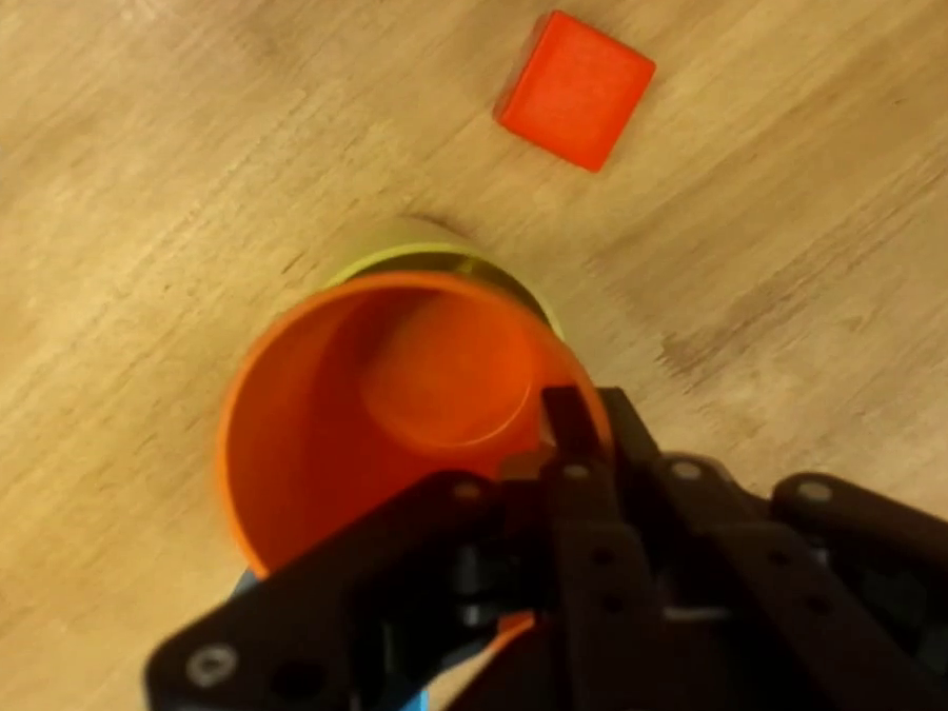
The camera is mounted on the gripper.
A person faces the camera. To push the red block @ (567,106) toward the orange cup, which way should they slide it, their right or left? Right.
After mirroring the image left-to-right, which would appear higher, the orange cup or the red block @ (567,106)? The red block.
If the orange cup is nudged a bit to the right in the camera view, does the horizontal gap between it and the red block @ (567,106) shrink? Yes.
